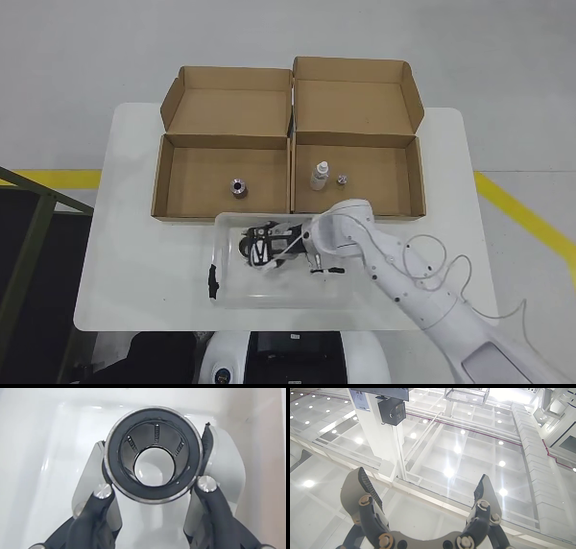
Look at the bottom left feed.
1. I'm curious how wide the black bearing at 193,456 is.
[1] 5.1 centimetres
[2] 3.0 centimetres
1
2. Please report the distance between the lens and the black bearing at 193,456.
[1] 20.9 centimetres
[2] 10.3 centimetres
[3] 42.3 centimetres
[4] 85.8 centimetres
2
